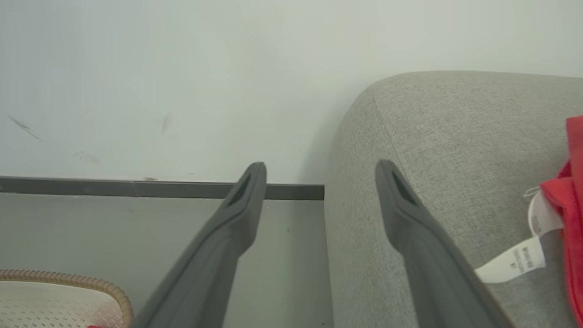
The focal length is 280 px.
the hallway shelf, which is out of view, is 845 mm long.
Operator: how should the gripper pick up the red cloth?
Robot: pinch a loose fold gently
Operator: Is the white tag at column 512, row 264 or is the sofa at column 451, row 145 the farther one from the camera?
Robot: The sofa lies farther out.
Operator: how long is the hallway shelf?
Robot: 845 mm
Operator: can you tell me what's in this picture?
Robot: a gripper is over a grey floor beside a grey upholstered sofa with a red cloth with white tags on it, and there's part of a basket at the lower left and a pale wall with a dark baseboard behind.
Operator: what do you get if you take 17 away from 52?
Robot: 52 minus 17 is 35.
Operator: Is the dark baseboard at column 116, row 187 nearer the camera than pixel column 560, row 182, or is it the reverse?
Robot: Should be pixel column 560, row 182.
